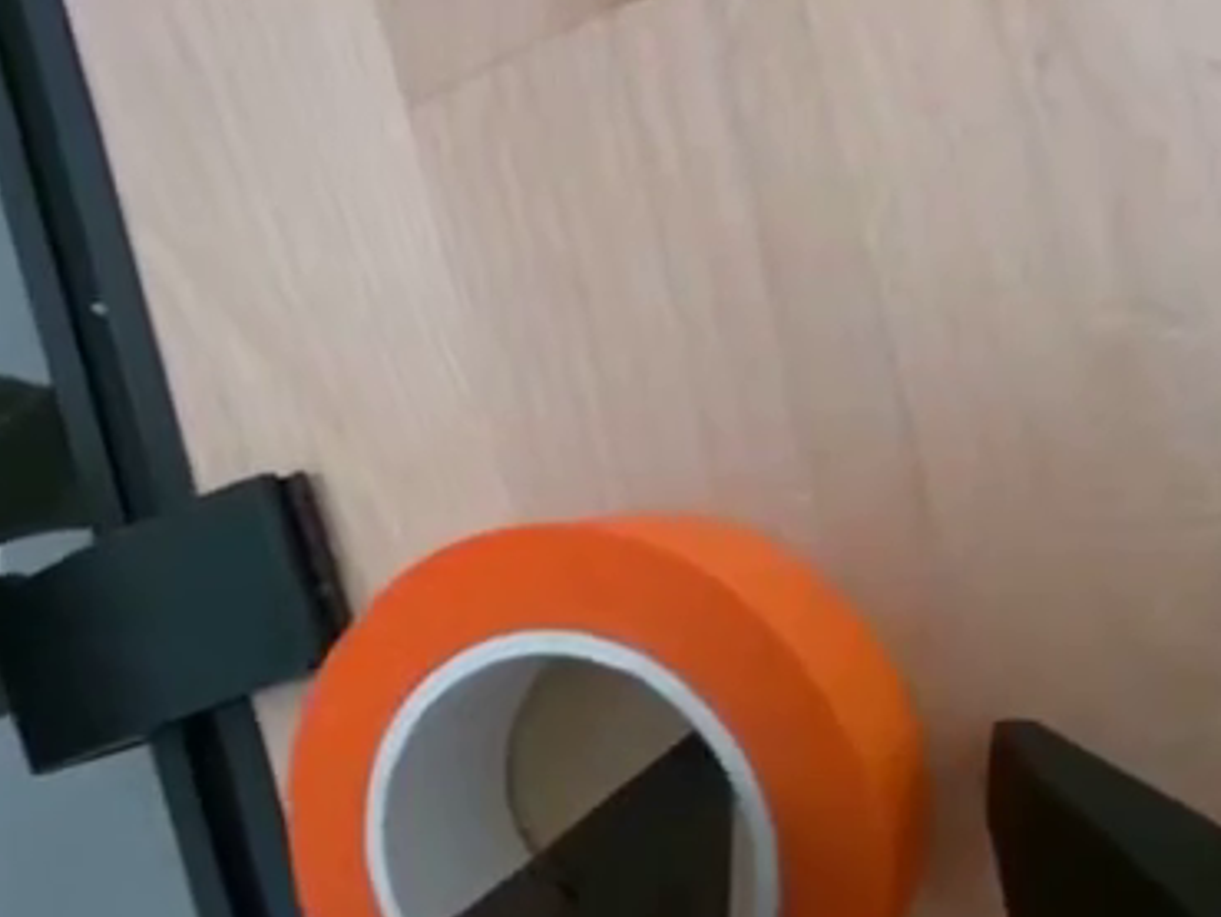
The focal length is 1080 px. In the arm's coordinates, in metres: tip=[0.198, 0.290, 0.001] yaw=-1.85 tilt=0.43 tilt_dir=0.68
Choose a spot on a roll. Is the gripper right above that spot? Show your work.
Roll: at (666, 597)
Spot straight below the gripper: (860, 766)
Error right in the image ~ -0.012 m
Error up in the image ~ 0.019 m
Image right, in the arm's axes = (cos(yaw), sin(yaw)) = (cos(-1.85), sin(-1.85)) = (-0.276, -0.961)
Image up, in the arm's axes = (-sin(yaw), cos(yaw)) = (0.961, -0.276)
Move = error right * image right + error up * image up = -0.012 * (-0.276, -0.961) + 0.019 * (0.961, -0.276) = (0.022, 0.006) m
Goal = tip + move = (0.198, 0.290) + (0.022, 0.006) = (0.220, 0.296) m
Length of the move = sqrt(0.022**2 + 0.006**2) = 0.023 m
Lined up (within 0.02 m)? 0.023 >= 0.02, so no
